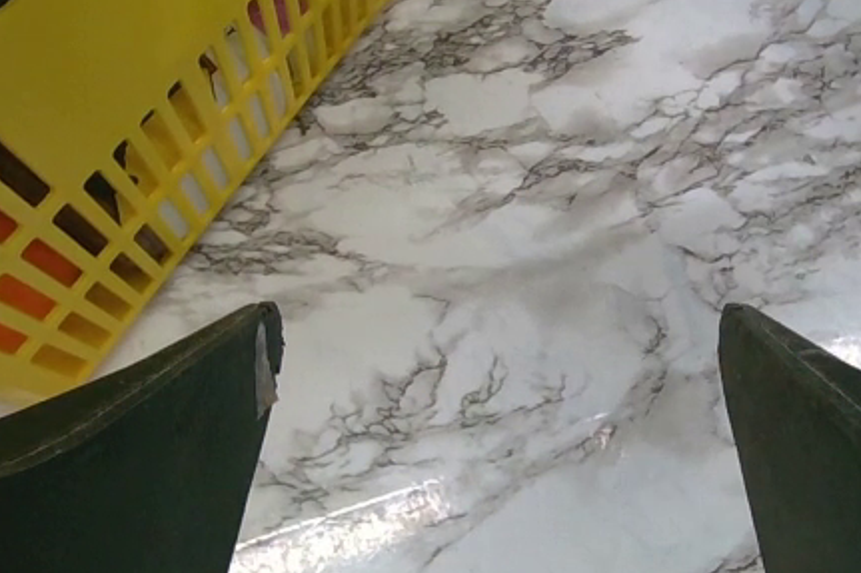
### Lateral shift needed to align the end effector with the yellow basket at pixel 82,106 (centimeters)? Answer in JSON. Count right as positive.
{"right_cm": -13.5}

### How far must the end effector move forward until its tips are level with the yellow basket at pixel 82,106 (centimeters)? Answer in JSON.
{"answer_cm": 10.5}

